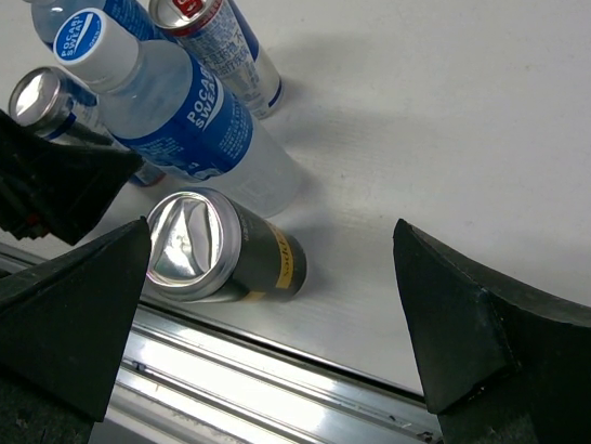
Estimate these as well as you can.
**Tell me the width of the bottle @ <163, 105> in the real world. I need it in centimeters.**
5.7 cm

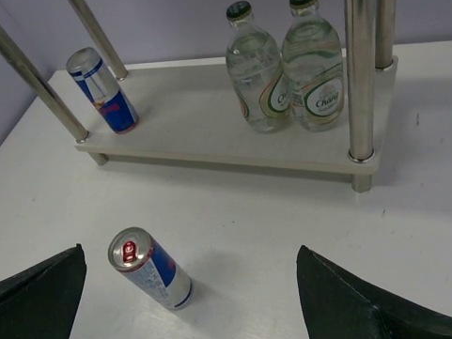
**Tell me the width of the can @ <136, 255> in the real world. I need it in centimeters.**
4.8 cm

